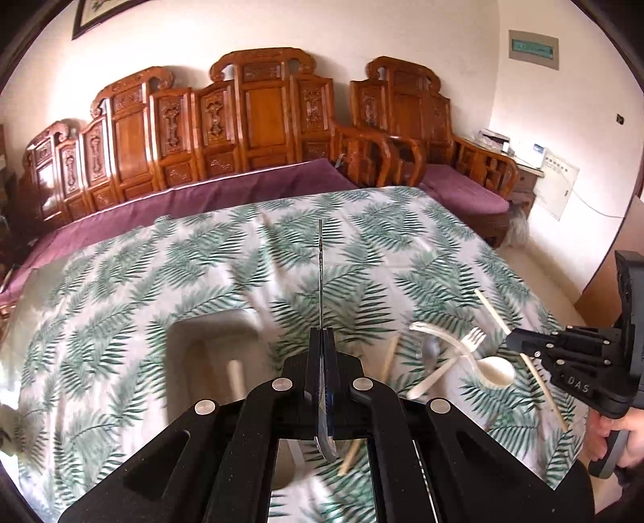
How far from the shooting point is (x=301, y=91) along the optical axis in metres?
0.969

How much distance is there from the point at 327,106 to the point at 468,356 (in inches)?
48.35

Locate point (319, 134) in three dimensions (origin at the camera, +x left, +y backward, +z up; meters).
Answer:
(0.010, -1.096, 0.697)

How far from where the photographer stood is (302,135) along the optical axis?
108.0cm

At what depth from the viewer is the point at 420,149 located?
2.376 feet

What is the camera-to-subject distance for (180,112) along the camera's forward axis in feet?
2.781

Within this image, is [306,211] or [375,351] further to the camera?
[306,211]

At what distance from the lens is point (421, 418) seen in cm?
6.7

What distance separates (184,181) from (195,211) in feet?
1.300

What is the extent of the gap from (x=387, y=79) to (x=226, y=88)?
0.847 meters

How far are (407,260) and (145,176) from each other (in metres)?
1.231

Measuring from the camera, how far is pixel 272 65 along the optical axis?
0.855 meters

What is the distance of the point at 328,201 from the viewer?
0.599 metres

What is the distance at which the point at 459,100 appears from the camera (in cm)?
118.3

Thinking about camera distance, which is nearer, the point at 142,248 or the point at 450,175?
the point at 142,248

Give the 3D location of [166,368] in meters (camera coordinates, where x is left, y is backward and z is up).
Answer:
(0.169, -0.217, -0.103)

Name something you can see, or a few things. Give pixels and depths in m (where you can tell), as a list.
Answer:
- white plastic fork (471, 342): 0.299 m
- metal spoon (321, 282)
- white plastic spoon (495, 372): 0.258 m
- tray (189, 346): 0.281 m
- chopstick (495, 314): 0.345 m
- white utensil (238, 382): 0.257 m

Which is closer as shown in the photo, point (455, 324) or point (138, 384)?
point (138, 384)
